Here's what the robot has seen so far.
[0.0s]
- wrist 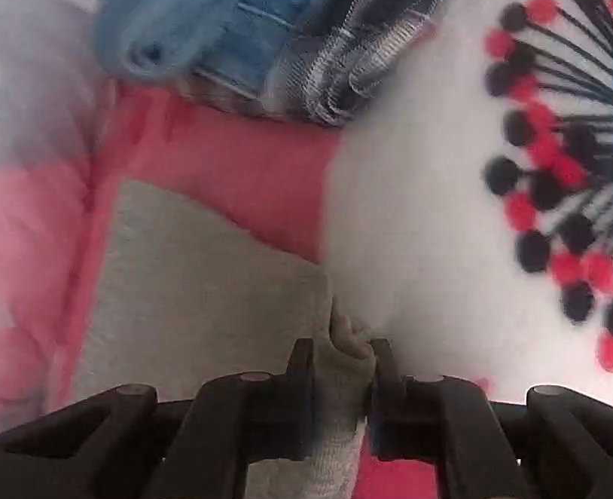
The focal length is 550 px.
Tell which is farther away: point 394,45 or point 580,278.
Point 394,45.
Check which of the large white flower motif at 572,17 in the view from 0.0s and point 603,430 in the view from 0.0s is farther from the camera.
The large white flower motif at 572,17 in the view from 0.0s.
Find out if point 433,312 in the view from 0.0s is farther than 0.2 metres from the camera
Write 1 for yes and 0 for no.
0
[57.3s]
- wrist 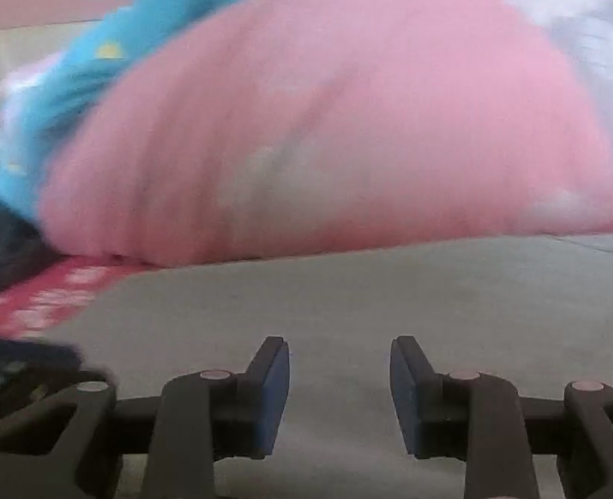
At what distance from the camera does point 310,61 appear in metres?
Approximately 0.432 metres.
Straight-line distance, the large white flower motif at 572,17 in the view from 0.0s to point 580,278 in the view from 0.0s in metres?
Approximately 0.078 metres.
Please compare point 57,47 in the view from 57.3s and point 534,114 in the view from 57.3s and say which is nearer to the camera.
Point 534,114 in the view from 57.3s.
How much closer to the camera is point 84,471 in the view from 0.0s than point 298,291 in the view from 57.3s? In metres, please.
0.271 metres.
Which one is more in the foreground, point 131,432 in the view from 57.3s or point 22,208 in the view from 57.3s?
Point 131,432 in the view from 57.3s.
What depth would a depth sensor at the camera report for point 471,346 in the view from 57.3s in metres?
Approximately 0.263 metres.
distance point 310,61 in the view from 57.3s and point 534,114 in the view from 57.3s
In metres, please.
Approximately 0.180 metres.
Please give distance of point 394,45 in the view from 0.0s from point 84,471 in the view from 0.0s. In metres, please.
Approximately 0.154 metres.
